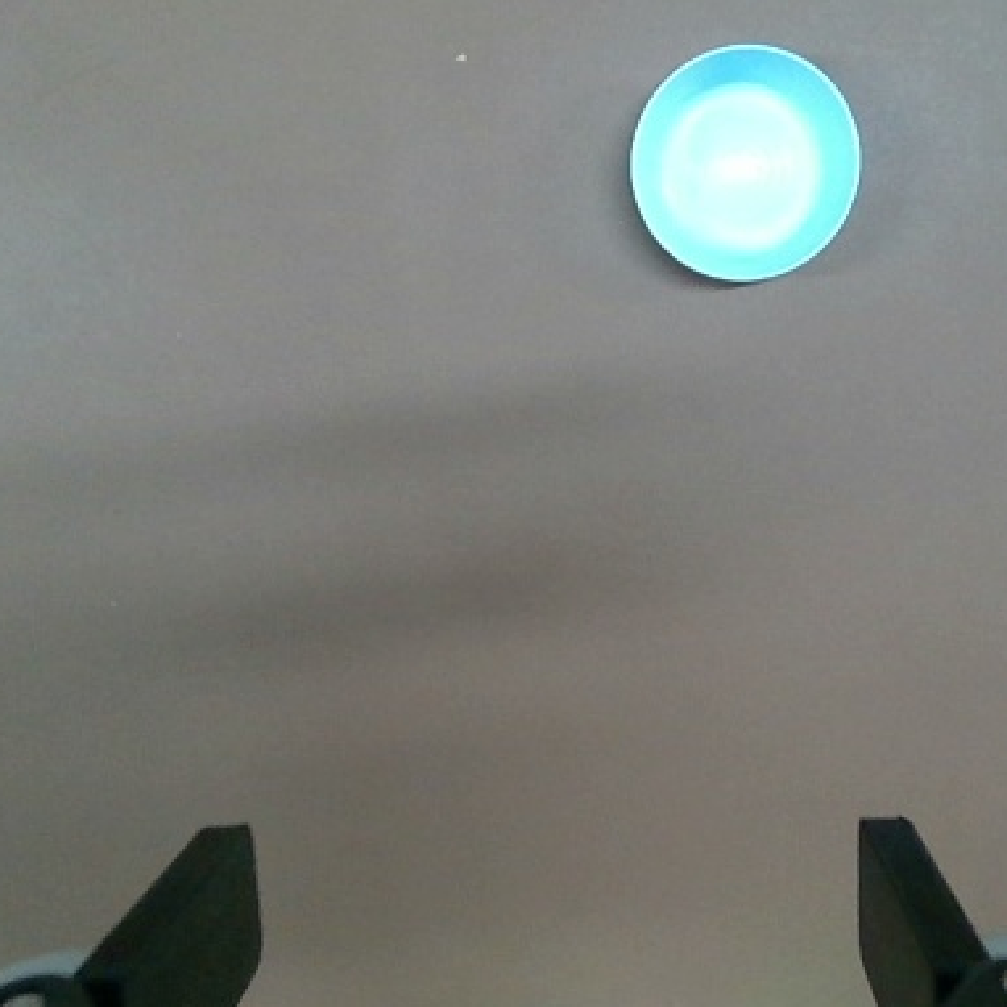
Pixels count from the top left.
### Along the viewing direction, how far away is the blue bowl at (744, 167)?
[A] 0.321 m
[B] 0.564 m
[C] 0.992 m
[B]

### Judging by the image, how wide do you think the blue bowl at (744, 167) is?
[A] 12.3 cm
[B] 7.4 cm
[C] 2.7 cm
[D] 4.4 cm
[A]

